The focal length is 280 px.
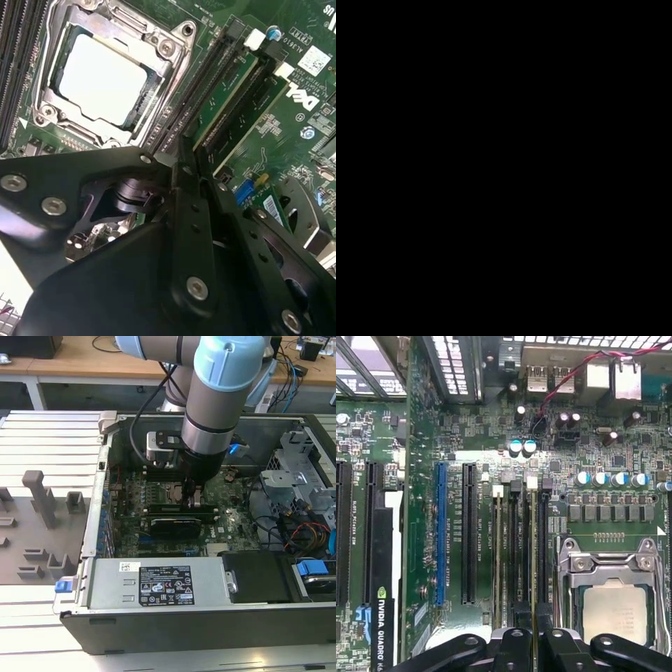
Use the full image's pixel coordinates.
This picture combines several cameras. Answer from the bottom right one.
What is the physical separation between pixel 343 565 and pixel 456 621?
80 mm

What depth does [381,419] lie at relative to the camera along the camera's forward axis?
0.613ft

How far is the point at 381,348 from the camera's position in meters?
0.129

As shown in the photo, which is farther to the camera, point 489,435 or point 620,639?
point 489,435

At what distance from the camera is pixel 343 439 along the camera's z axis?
18.4 centimetres

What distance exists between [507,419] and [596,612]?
141mm

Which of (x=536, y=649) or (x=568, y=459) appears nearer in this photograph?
(x=536, y=649)

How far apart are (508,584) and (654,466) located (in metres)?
0.131

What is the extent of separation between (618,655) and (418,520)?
0.324 ft

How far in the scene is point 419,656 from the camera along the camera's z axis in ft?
0.308

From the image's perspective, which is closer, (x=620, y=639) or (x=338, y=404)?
(x=620, y=639)

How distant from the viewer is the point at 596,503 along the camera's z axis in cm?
18.9

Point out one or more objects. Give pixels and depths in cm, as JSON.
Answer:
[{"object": "motherboard", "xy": [606, 428], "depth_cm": 19.0}]

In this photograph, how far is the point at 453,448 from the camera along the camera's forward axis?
18.8cm

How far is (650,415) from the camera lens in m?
0.196

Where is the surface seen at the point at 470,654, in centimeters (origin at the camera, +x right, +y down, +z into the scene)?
(-1.2, 5.4, 9.8)

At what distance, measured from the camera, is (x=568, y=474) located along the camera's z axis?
0.622 ft

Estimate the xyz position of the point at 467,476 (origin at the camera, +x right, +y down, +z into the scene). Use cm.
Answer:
(-2.3, -1.8, 18.2)
